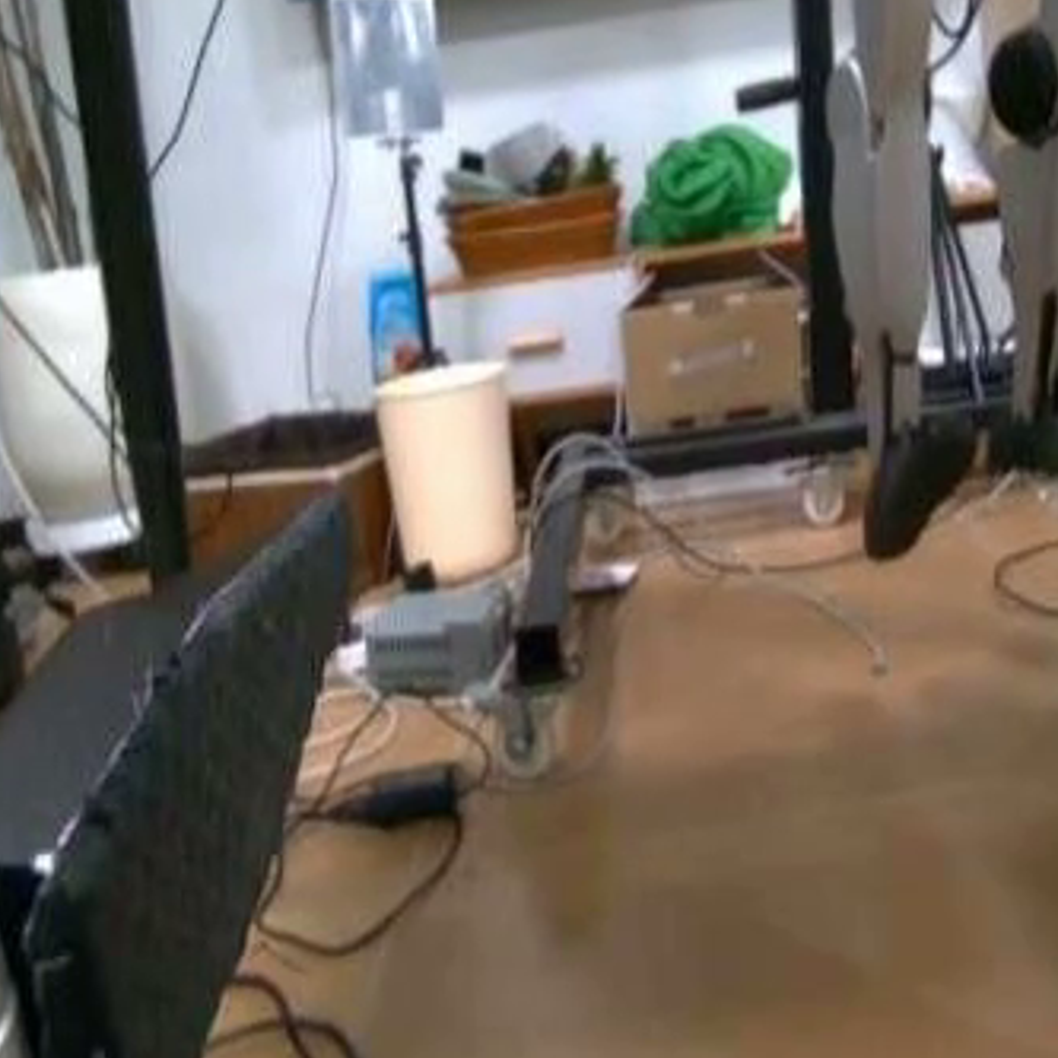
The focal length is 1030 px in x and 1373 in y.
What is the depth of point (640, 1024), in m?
0.815
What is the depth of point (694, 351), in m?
2.064
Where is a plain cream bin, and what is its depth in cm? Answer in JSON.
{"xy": [446, 420], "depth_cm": 178.0}
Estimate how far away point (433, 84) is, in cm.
203.6
